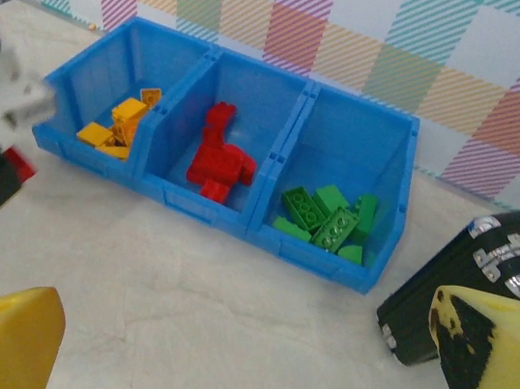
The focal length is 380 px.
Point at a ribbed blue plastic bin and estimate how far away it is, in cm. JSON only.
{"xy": [349, 143], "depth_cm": 57.0}
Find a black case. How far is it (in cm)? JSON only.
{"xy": [502, 255], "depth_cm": 26.6}
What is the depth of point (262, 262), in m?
0.47
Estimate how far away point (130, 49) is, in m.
0.60
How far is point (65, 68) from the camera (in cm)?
49.3
